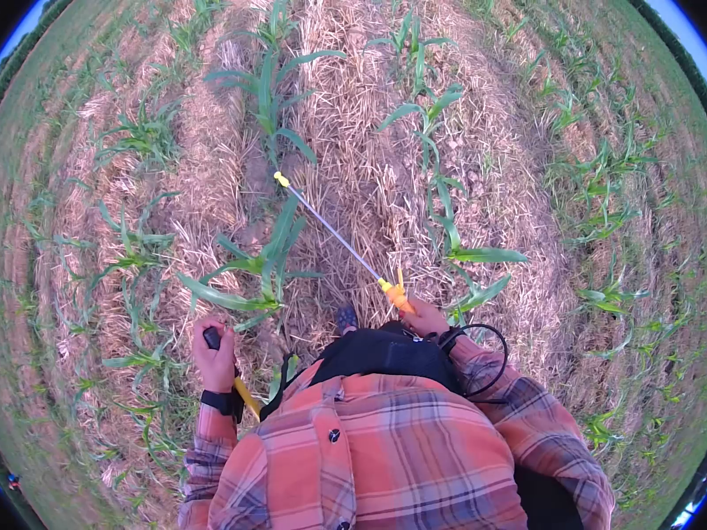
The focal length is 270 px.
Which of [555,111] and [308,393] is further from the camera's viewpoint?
[555,111]

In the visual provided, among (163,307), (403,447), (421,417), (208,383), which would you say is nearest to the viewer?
(403,447)

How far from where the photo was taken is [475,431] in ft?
0.62

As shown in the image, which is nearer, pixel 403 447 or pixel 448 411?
pixel 403 447

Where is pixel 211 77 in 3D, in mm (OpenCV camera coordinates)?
(-908, -1207, 1248)

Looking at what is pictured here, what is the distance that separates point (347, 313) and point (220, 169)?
96.1 cm

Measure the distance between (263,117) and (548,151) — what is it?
1587mm

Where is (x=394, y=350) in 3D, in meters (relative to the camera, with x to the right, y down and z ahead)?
(0.056, 0.117, 0.359)

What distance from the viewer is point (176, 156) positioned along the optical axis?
1173 millimetres

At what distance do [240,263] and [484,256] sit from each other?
35.75 inches

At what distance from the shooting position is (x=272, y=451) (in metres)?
0.19

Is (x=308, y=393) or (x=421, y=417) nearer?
(x=421, y=417)

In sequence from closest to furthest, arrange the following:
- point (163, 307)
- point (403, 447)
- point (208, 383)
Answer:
point (403, 447) → point (208, 383) → point (163, 307)

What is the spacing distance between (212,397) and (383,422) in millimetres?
278

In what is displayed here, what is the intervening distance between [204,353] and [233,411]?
0.12 metres

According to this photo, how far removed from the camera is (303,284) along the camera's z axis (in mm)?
1161

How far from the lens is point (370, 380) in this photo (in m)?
0.30

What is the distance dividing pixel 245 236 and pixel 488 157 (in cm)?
128.2

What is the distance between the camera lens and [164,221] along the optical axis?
1.25 metres

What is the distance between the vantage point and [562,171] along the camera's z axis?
4.266ft

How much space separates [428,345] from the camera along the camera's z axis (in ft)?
1.17

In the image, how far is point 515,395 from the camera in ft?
0.99

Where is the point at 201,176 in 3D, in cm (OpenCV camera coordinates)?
(-81.3, -47.9, 123.4)
